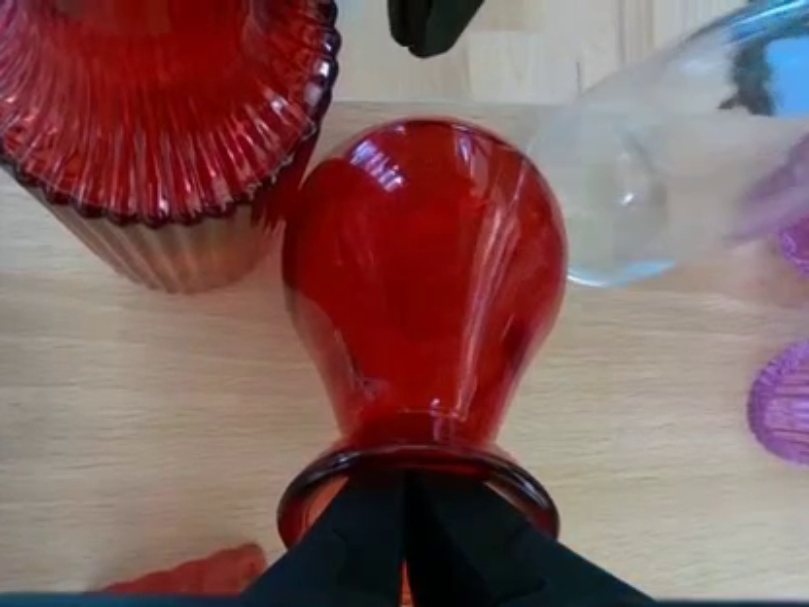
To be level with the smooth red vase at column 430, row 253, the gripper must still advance 11 millimeters.
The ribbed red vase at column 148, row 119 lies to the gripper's left.
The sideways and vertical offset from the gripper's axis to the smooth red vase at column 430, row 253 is 6 millimeters right and 35 millimeters up.
